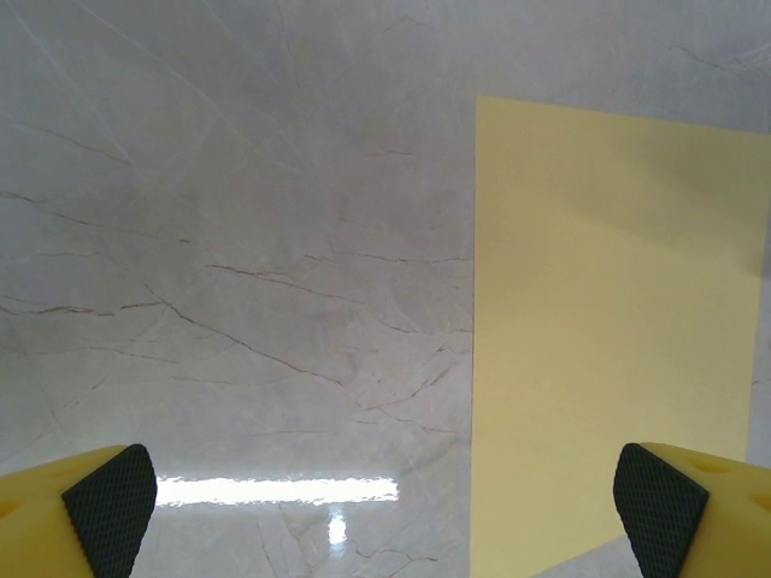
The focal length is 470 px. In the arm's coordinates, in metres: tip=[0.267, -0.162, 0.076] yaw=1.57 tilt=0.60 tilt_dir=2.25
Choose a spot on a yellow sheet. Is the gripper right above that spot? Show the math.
Yellow sheet: pixel (622, 223)
Spot straight below the gripper: (288, 390)
Gap right in the picture ≈ 0.148 m
Gap up in the picture ≈ 0.053 m
Picture right, in the arm's axes = (cos(yaw), sin(yaw)) = (cos(1.57), sin(1.57)) = (0.001, 1.000)
Picture up, in the arm's axes = (-sin(yaw), cos(yaw)) = (-1.000, 0.001)
Move = gap right · picture right + gap up · picture up = 0.148 · (0.001, 1.000) + 0.053 · (-1.000, 0.001) = (-0.053, 0.148) m
New position = tip + move = (0.267, -0.162) + (-0.053, 0.148) = (0.214, -0.014) m
Length of the move = √((-0.053)² + 0.148²) = 0.157 m
Lined up (within 0.02 m)? 0.157 ≥ 0.02, so no
